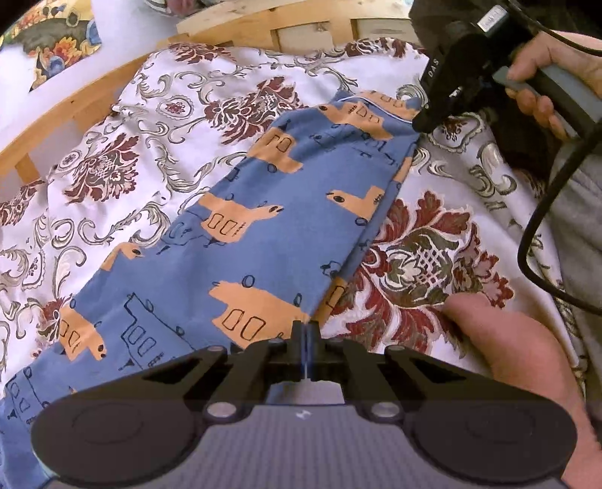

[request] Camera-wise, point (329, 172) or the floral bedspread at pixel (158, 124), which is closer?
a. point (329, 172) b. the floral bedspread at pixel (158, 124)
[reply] a
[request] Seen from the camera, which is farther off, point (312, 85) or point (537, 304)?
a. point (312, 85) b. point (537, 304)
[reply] a
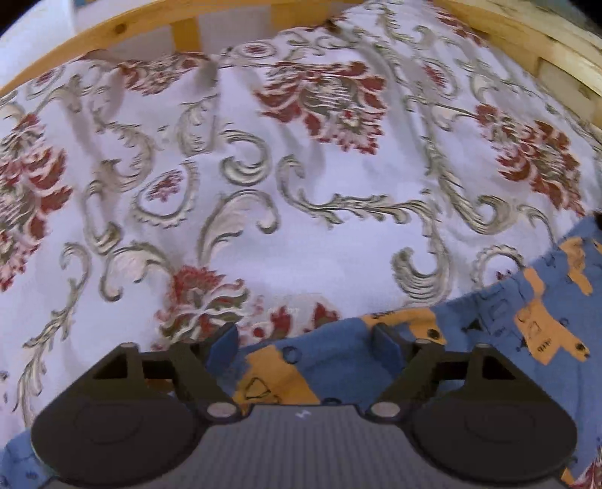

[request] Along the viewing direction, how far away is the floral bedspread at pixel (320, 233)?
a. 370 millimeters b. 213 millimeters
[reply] b
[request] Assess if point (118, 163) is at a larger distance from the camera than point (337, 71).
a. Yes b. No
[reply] b
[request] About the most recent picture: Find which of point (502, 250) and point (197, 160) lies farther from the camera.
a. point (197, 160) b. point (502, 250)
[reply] a
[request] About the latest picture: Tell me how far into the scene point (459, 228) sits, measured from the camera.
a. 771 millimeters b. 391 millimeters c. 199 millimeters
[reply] c
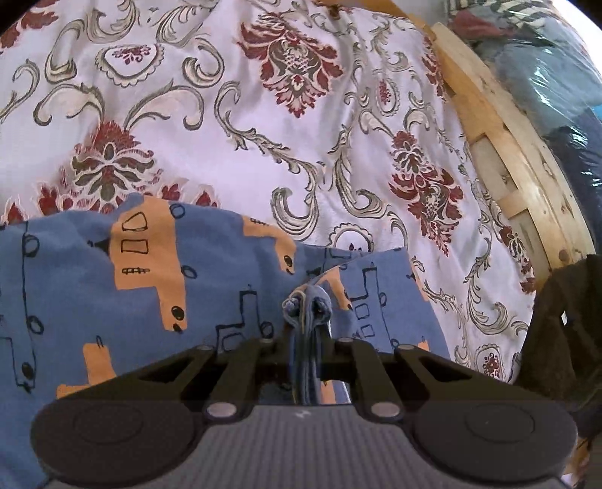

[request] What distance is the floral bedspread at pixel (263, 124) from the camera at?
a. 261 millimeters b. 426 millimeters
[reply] a
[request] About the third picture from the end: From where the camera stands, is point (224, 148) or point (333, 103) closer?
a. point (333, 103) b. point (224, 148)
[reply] a
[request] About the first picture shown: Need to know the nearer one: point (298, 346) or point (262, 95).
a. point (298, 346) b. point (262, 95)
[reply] a
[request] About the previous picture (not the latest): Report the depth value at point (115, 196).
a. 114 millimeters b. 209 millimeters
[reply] b
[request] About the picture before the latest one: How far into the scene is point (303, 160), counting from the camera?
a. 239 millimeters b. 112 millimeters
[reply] a
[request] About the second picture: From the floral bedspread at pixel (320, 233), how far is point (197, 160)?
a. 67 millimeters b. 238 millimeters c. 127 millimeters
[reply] c
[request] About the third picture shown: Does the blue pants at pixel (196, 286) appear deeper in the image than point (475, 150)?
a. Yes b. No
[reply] b
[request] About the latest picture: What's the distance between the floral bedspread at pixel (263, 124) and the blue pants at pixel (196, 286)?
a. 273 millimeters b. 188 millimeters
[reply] b
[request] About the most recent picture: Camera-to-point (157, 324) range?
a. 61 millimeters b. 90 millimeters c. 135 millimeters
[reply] c
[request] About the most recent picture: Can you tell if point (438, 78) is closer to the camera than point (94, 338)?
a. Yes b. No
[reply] b
